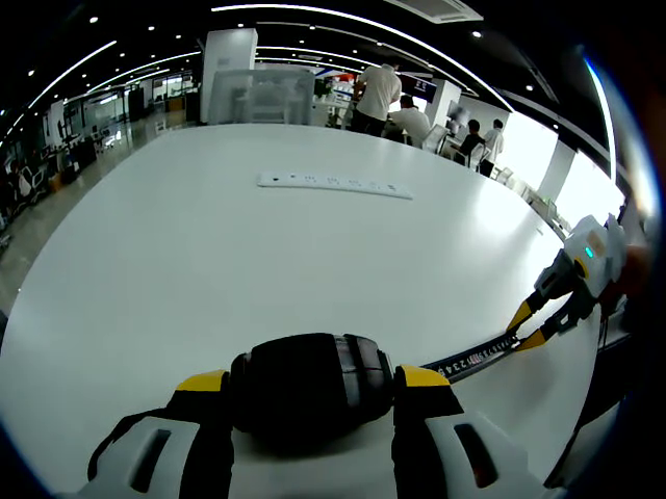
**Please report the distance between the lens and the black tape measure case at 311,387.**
6.9cm.

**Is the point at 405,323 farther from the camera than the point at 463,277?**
No.

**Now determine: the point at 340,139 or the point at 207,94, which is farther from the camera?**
The point at 207,94.

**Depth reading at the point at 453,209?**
41.8cm.

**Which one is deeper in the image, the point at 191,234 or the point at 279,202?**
The point at 279,202.

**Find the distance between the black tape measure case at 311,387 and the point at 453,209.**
49.0cm.

